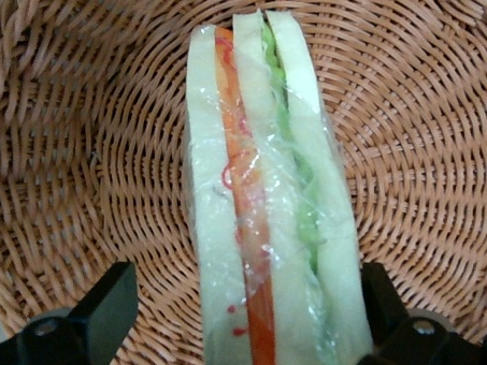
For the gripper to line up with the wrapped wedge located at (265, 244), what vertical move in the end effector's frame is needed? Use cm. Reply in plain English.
Aligning the fingers with the wrapped wedge located at (265, 244), as seen in the wrist camera, takes a vertical move of 2.9 cm up.
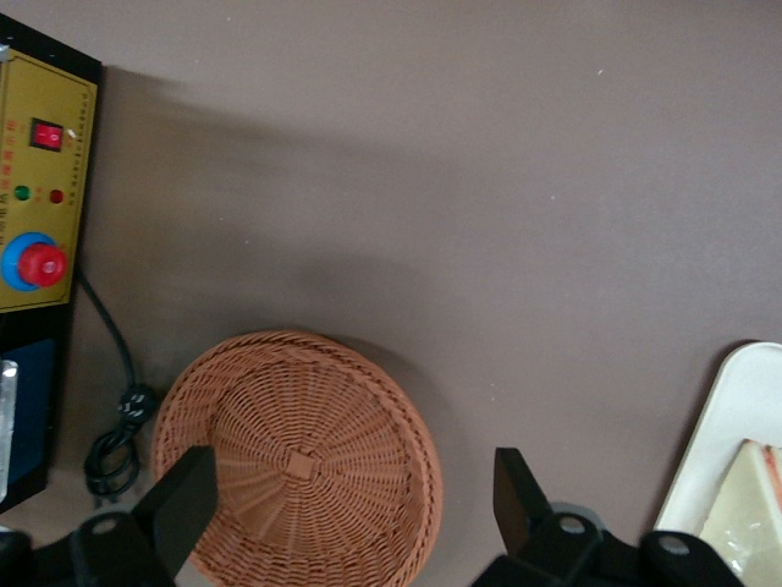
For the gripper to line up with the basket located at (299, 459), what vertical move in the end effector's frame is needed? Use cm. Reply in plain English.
Aligning the fingers with the basket located at (299, 459), as seen in the wrist camera, takes a vertical move of 16.3 cm down.
